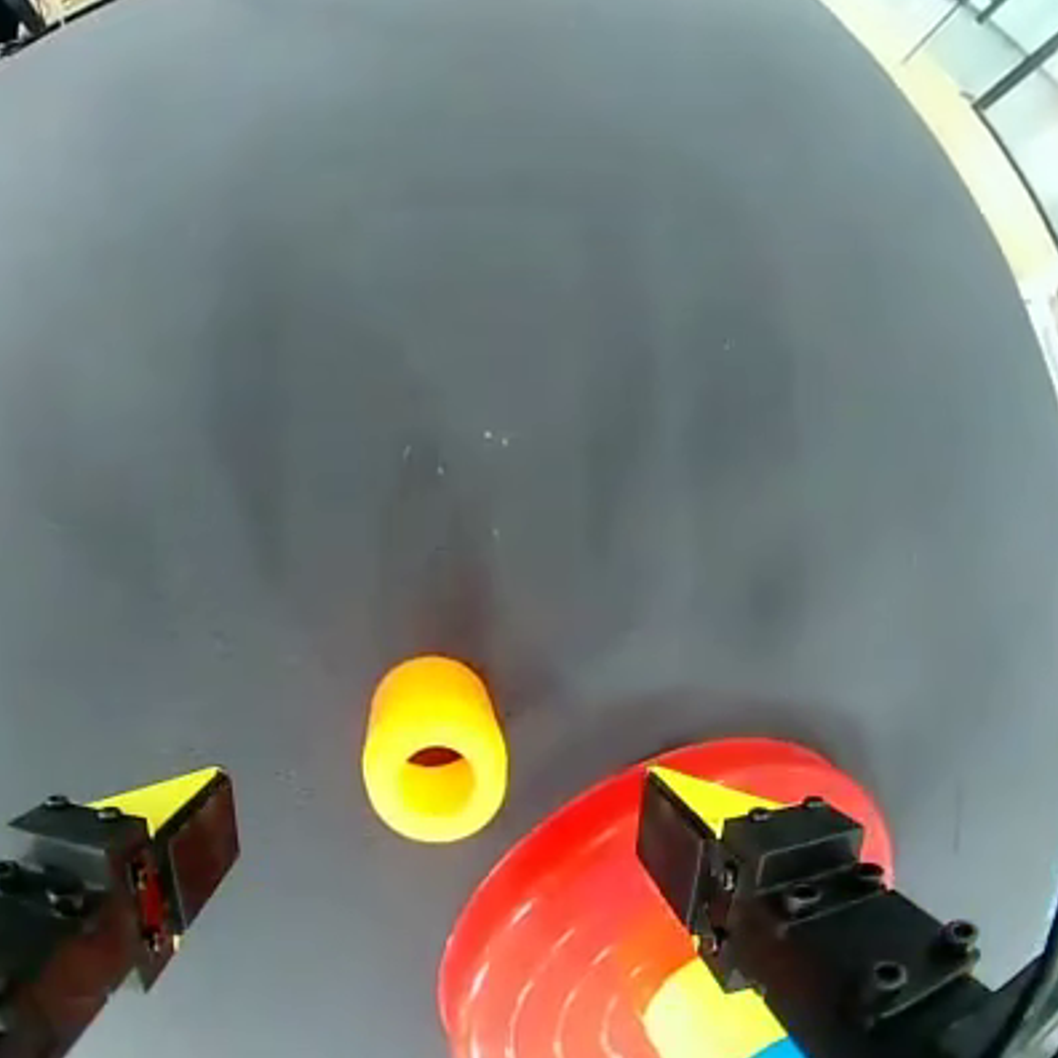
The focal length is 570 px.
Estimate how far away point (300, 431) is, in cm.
14.8
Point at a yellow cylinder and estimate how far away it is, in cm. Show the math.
Pixel: (431, 738)
Opposite edges: (364, 748), (506, 748)
Apparent size = 506 - 364 = 142 px
Physical size ≈ 2.6 cm
Depth = focal length * physical size / apparent size = 570 * 2.6 / 142 = 10.4 cm
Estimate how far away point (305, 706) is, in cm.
14.8
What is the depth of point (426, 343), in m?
0.15
